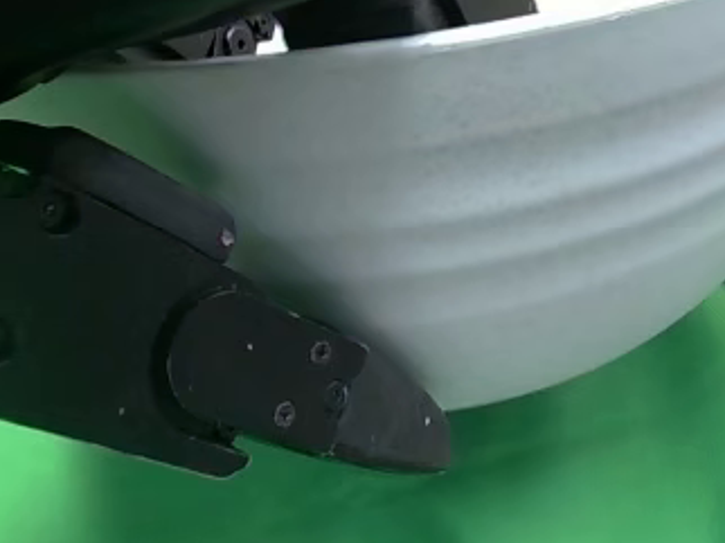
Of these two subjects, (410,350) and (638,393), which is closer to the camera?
(410,350)

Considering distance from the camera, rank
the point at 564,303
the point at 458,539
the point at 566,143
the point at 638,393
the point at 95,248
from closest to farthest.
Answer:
the point at 95,248
the point at 566,143
the point at 564,303
the point at 458,539
the point at 638,393

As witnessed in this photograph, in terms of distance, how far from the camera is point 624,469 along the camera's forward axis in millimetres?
199

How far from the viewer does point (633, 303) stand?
0.496 feet

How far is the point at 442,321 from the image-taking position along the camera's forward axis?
14.2 cm

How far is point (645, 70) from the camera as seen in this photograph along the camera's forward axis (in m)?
0.114

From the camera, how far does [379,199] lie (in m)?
0.125

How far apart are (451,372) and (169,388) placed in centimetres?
5.9

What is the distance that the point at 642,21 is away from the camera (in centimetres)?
10.8

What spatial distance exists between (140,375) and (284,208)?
0.036 m

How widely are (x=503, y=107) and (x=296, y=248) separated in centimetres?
4.0

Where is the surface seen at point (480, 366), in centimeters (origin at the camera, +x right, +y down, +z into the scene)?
(2.0, 1.6, 15.1)

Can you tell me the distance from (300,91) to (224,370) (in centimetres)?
3.7

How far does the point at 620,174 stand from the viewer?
4.98 inches

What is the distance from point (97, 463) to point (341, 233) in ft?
0.325

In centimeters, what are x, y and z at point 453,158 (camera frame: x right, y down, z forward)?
(1.2, -1.5, 11.9)

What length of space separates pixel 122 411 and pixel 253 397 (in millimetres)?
17

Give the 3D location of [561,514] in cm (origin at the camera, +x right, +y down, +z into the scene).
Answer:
(4.3, 5.2, 19.0)

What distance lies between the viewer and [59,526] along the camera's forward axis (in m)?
0.187

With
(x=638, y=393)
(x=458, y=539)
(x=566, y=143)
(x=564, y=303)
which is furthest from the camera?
(x=638, y=393)

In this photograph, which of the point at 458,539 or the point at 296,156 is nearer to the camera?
the point at 296,156

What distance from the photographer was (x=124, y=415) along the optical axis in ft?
0.341

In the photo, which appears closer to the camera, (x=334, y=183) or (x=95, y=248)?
(x=95, y=248)
